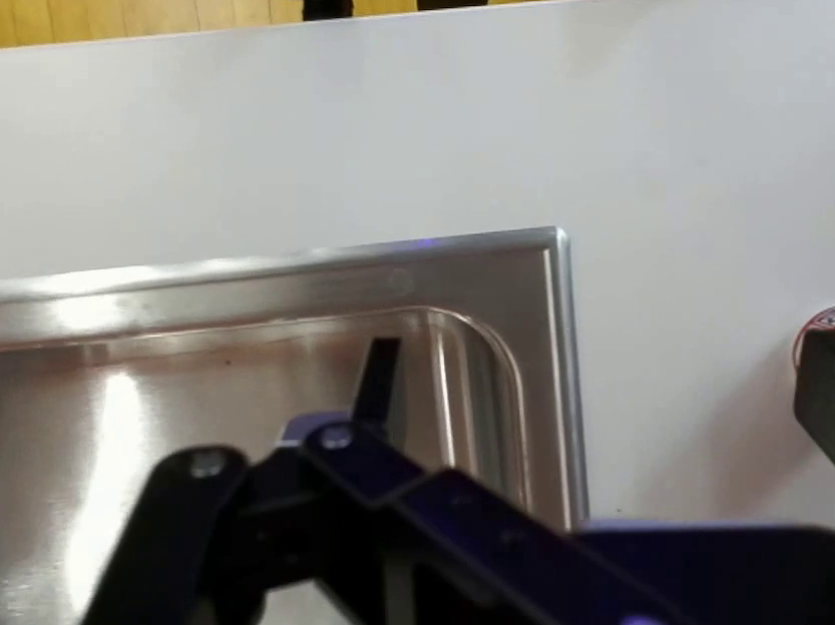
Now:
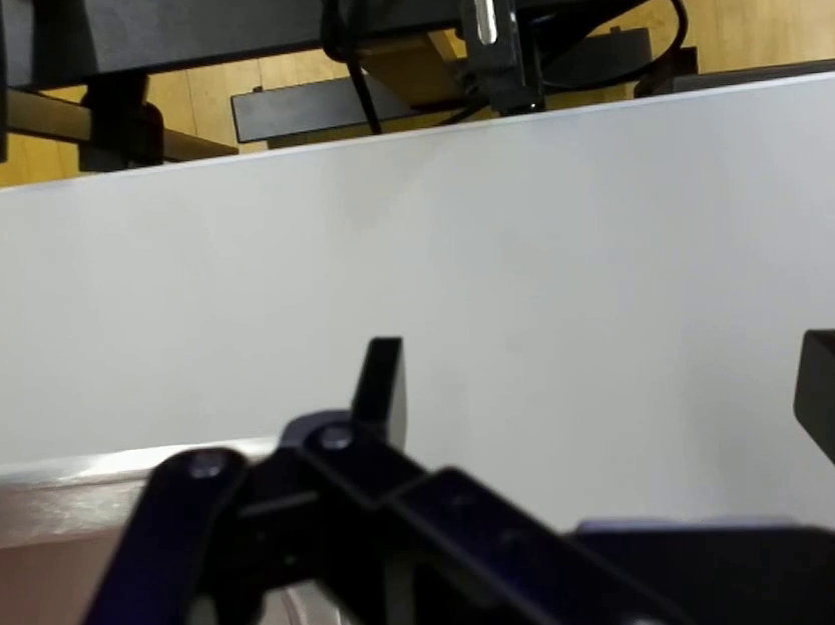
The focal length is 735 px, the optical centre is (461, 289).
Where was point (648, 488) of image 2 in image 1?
[789, 275]
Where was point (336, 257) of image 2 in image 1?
[566, 92]
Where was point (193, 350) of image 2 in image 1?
[447, 163]
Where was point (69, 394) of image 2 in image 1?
[341, 197]
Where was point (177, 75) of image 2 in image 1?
[188, 19]
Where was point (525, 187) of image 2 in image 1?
[714, 44]
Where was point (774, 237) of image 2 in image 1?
out of view
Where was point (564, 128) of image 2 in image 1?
[745, 0]
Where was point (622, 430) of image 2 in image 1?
[774, 230]
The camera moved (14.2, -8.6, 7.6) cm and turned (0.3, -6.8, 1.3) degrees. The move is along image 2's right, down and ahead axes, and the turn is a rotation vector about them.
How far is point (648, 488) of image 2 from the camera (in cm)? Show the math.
Match in image 1: (789, 275)
Lens distortion: small
Without the rotation = (789, 275) rotated by (-0.3, 6.8, -1.3) degrees = (900, 269)
Disparity in x = 900 − 648 = 252 px
Pixels from centre = 900 − 461 = 439 px
Depth = (focal length × move right − pixels from centre × move ahead) / disparity = (735 × 14.2 − 439 × 7.6) / 252 = (10437 − 3336.4) / 252 = 7100.6 / 252 = 28.2 cm
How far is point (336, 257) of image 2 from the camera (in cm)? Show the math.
Match in image 1: (566, 92)
Lens distortion: small
Without the rotation = (566, 92) rotated by (-0.3, 6.8, -1.3) degrees = (652, 88)
Disparity in x = 652 − 336 = 316 px
Pixels from centre = 652 − 461 = 191 px
Depth = (focal length × move right − pixels from centre × move ahead) / disparity = (735 × 14.2 − 191 × 7.6) / 316 = (10437 − 1451.6) / 316 = 8985.4 / 316 = 28.4 cm
